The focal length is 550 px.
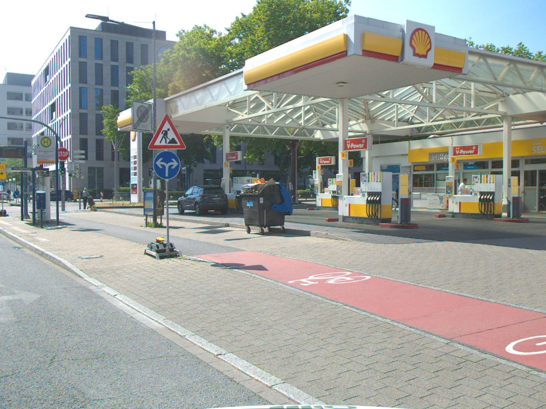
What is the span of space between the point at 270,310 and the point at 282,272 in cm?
266

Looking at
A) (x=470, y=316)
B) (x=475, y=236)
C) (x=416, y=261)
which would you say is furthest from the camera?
(x=475, y=236)

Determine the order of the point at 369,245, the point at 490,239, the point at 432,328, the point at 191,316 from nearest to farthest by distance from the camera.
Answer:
the point at 432,328
the point at 191,316
the point at 369,245
the point at 490,239

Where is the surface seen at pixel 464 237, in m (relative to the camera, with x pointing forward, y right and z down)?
(15.92, 5.58, 0.92)

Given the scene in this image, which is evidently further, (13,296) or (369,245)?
(369,245)

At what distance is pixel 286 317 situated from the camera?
6631 mm

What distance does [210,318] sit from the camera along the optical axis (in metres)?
6.92

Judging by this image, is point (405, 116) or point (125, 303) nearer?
point (125, 303)

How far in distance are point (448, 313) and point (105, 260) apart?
26.6 ft

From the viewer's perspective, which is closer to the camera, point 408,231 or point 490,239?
point 490,239

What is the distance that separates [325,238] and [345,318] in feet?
27.7

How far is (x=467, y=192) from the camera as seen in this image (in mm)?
25923

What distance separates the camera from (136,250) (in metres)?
13.8

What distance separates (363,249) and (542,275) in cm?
444

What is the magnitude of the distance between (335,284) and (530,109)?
22951 millimetres

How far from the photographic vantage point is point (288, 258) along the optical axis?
1148cm

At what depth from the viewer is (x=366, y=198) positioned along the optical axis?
70.6 feet

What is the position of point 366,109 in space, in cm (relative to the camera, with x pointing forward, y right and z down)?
(3588, 611, -594)

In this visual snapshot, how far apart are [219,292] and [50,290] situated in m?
2.85

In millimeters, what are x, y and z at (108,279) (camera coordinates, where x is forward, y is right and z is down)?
(10019, -2965, 1295)

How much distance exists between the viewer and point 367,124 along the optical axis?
124 feet

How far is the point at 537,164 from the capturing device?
28317 mm

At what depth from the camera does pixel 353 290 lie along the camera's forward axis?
7.92m
